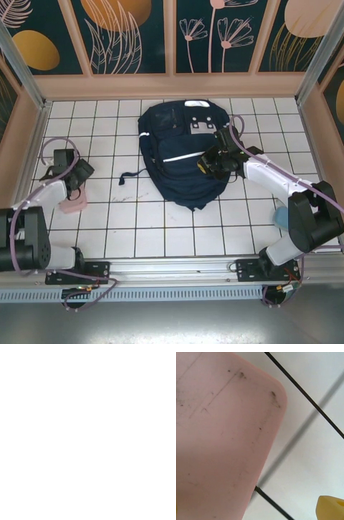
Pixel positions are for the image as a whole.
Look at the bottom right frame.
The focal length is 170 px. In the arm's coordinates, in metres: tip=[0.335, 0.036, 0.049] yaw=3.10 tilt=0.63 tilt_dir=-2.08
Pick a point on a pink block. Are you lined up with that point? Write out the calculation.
Pink block: pixel (202, 442)
Going straight down, the gripper lands at: (240, 498)
Gap right in the image ≈ -0.024 m
Gap up in the image ≈ 0.035 m
Image right, in the arm's axes = (cos(yaw), sin(yaw)) = (cos(3.10), sin(3.10)) = (-0.999, 0.042)
Image up, in the arm's axes = (-sin(yaw), cos(yaw)) = (-0.042, -0.999)
Move = gap right * image right + gap up * image up = -0.024 * (-0.999, 0.042) + 0.035 * (-0.042, -0.999) = (0.023, -0.036) m
New position = tip + move = (0.335, 0.036) + (0.023, -0.036) = (0.358, 0.000) m
Distance to move = sqrt(0.023^2 + (-0.036)^2) = 0.043 m
Lined up (within 0.02 m)? 0.043 >= 0.02, so no
